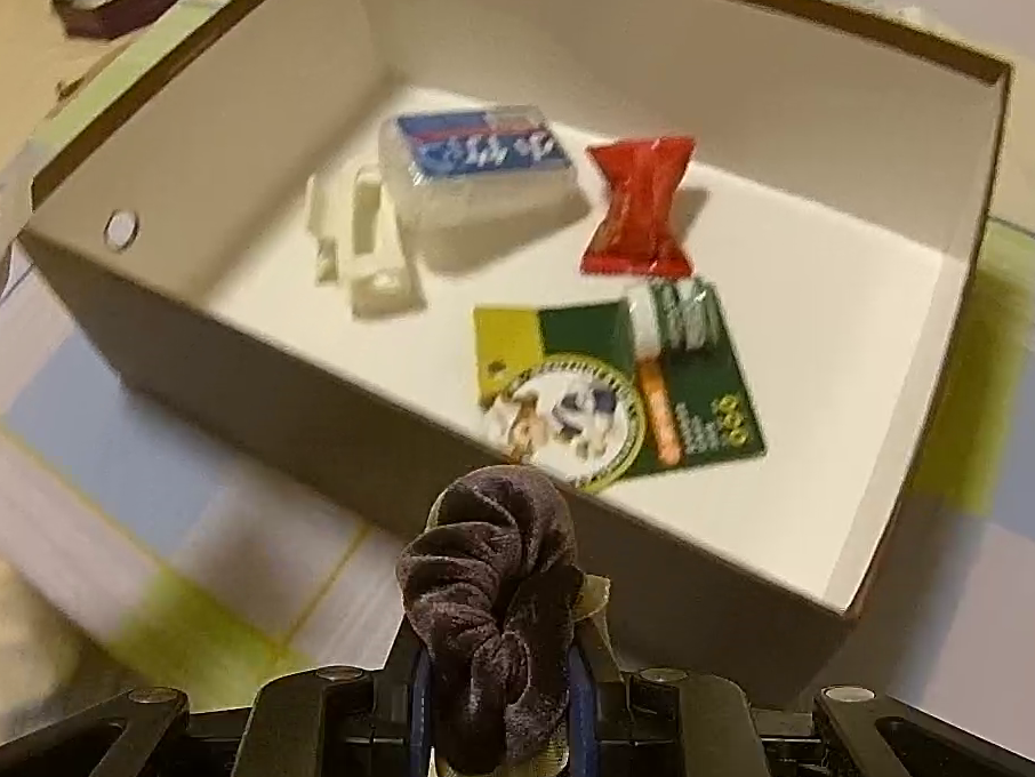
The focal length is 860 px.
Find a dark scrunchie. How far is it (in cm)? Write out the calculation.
Pixel: (491, 583)
Endpoints: (419, 636), (575, 601)
Size in pixels = sqrt((575 - 419)^2 + (636 - 601)^2) = 160 px
True size: about 2.1 cm
Depth = focal length * true size / size in pixels = 860 * 2.1 / 160 = 11.3 cm
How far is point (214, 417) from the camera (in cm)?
34.3
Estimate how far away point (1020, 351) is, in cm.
32.9
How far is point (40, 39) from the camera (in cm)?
112.1
